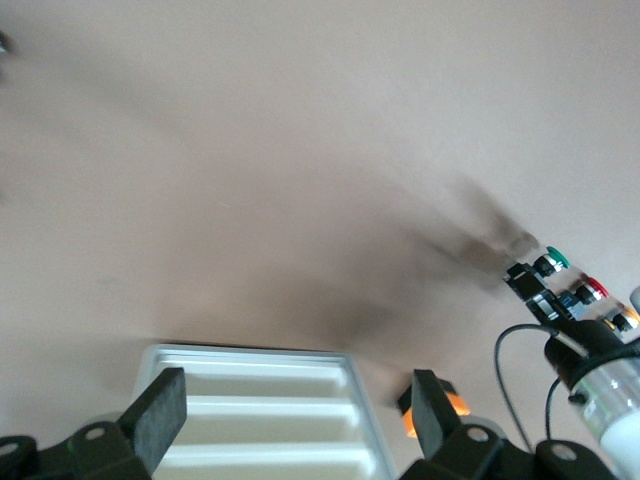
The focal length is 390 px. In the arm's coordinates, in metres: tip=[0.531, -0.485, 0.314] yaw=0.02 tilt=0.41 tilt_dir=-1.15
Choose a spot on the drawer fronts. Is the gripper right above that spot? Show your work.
Drawer fronts: at (260, 410)
Where the gripper would land: (265, 177)
Gap right in the image ≈ -0.034 m
Gap up in the image ≈ -0.273 m
Image right, in the arm's axes = (cos(yaw), sin(yaw)) = (cos(0.02), sin(0.02)) = (1.000, 0.020)
Image up, in the arm's axes = (-sin(yaw), cos(yaw)) = (-0.020, 1.000)
Move = gap right * image right + gap up * image up = -0.034 * (1.000, 0.020) + (-0.273) * (-0.020, 1.000) = (-0.029, -0.274) m
New position = tip + move = (0.531, -0.485) + (-0.029, -0.274) = (0.502, -0.759) m
Length of the move = sqrt((-0.029)^2 + (-0.274)^2) = 0.276 m
Lined up (within 0.02 m)? 0.276 >= 0.02, so no
